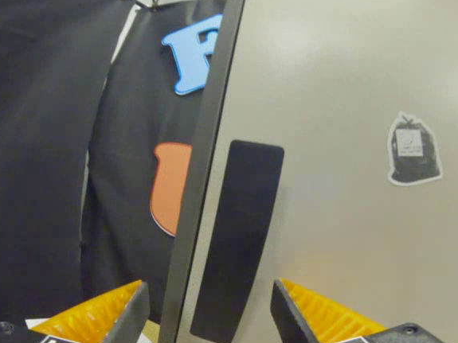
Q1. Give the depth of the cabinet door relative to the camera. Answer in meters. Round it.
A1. Roughly 0.13 m from the viewpoint.

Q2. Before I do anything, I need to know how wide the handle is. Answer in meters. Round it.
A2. Maybe 0.03 m.

